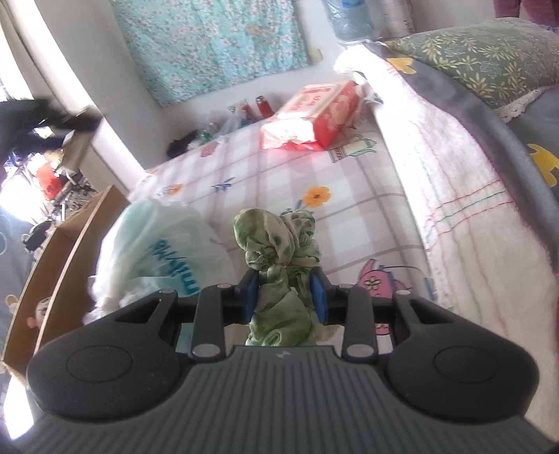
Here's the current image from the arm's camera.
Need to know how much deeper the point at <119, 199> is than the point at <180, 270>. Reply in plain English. The gap is 200 millimeters.
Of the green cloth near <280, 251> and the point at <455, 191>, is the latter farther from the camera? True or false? true
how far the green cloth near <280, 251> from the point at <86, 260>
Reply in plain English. The distance is about 371 millimeters.
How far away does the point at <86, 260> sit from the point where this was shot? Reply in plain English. Its depth is about 323 millimeters.
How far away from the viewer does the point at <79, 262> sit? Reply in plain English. 307 millimeters, roughly.
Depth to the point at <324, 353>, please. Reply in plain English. 59 millimeters from the camera.
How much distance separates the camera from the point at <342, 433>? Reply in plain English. The point at <342, 433> sits about 34 millimeters away.
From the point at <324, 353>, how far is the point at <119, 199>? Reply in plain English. Just about 524 millimeters.
